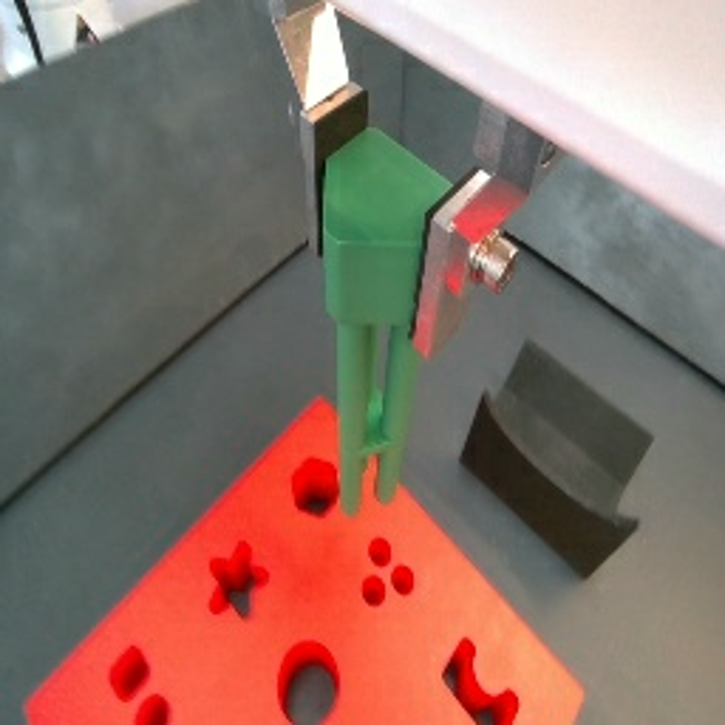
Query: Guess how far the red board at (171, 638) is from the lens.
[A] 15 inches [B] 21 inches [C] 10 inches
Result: [C]
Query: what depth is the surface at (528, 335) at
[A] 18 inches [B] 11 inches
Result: [A]
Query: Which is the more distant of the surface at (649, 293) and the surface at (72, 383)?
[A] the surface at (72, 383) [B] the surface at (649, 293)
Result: [B]
